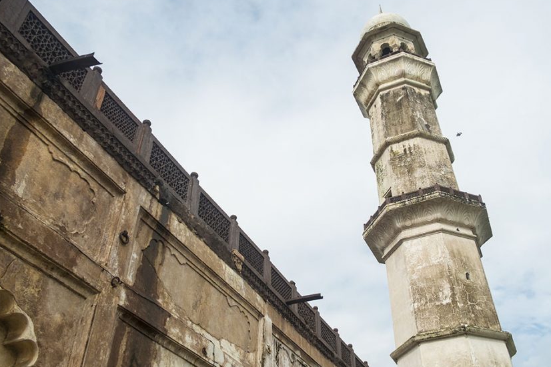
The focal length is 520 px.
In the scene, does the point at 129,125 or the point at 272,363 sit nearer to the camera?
the point at 129,125

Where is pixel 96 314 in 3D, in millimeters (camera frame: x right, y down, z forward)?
(-1879, 1377, 5484)

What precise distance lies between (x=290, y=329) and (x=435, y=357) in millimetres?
3990

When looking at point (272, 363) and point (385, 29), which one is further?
point (385, 29)

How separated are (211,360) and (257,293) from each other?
200 cm

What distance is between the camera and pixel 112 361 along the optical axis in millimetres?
5551

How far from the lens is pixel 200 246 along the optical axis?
763cm

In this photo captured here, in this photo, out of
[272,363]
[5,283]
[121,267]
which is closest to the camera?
[5,283]

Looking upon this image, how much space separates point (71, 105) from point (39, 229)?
1.58m

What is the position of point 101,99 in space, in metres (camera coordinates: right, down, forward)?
(-2.23, -1.09, 6.72)

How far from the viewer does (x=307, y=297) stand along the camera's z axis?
32.8 feet

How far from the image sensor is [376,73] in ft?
57.5

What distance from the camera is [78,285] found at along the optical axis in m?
5.42

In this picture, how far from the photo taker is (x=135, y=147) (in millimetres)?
7027

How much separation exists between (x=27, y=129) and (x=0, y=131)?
0.33 metres

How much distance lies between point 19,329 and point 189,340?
97.3 inches

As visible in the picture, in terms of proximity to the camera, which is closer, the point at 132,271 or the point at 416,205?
the point at 132,271

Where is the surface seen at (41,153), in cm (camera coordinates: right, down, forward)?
(-244, -31, 547)

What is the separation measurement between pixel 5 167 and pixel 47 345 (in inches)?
67.9

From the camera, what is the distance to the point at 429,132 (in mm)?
15466

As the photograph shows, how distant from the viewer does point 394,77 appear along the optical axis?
1720 centimetres

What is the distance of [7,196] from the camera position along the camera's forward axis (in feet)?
16.1

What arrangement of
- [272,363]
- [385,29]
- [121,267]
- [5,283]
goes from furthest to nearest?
[385,29] > [272,363] > [121,267] > [5,283]
